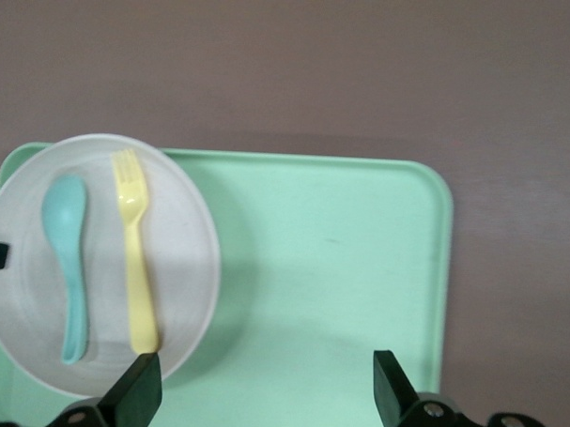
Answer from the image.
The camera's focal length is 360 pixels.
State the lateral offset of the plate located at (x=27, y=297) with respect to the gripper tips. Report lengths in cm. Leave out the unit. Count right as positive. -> -20.7
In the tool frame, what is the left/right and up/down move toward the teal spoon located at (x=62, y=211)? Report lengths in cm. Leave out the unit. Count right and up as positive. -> [-17.5, 5.6]
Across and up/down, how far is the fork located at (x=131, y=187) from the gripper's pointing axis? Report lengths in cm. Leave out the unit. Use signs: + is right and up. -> [-11.7, 7.6]
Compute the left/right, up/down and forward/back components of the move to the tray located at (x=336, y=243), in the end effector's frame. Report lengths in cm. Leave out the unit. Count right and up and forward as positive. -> [4.6, 3.4, 11.7]
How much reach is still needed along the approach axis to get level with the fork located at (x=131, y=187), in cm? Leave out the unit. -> 13.9
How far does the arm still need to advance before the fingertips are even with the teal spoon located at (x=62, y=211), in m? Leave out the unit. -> 0.140
